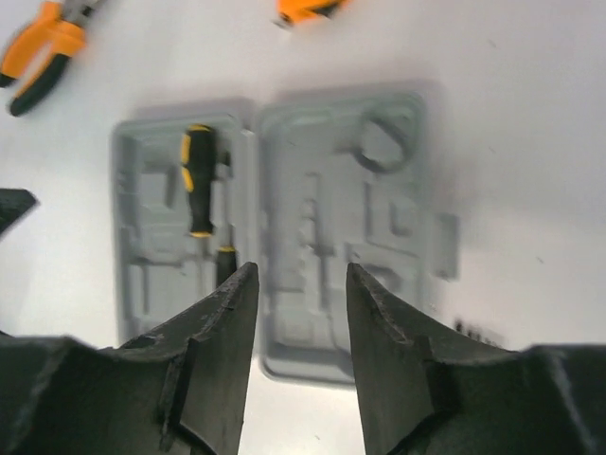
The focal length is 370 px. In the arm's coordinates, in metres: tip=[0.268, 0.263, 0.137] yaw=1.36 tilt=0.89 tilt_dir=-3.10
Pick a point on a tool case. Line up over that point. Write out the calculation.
Tool case: pixel (327, 194)
Going straight down, the gripper lands at: (349, 244)
Error right in the picture ≈ -0.018 m
Error up in the picture ≈ 0.035 m
Picture right, in the arm's axes = (cos(yaw), sin(yaw)) = (cos(1.36), sin(1.36)) = (0.209, 0.978)
Picture up, in the arm's axes = (-sin(yaw), cos(yaw)) = (-0.978, 0.209)
Move = error right × picture right + error up × picture up = -0.018 × (0.209, 0.978) + 0.035 × (-0.978, 0.209) = (-0.038, -0.010) m
Target = tip + move = (0.268, 0.263) + (-0.038, -0.010) = (0.230, 0.253) m
Length of the move = √((-0.038)² + (-0.010)²) = 0.039 m
Lined up before the move (within 0.02 m)? 0.039 ≥ 0.02, so no
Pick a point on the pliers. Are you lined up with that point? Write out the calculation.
Pliers: pixel (60, 24)
Going straight down, the gripper lands at: (349, 244)
Error right in the picture ≈ -0.255 m
Error up in the picture ≈ 0.187 m
Picture right, in the arm's axes = (cos(yaw), sin(yaw)) = (cos(1.36), sin(1.36)) = (0.209, 0.978)
Picture up, in the arm's axes = (-sin(yaw), cos(yaw)) = (-0.978, 0.209)
Move = error right × picture right + error up × picture up = -0.255 × (0.209, 0.978) + 0.187 × (-0.978, 0.209) = (-0.236, -0.210) m
Target = tip + move = (0.268, 0.263) + (-0.236, -0.210) = (0.032, 0.053) m
Length of the move = √((-0.236)² + (-0.210)²) = 0.316 m
Lined up (within 0.02 m)? 0.316 ≥ 0.02, so no
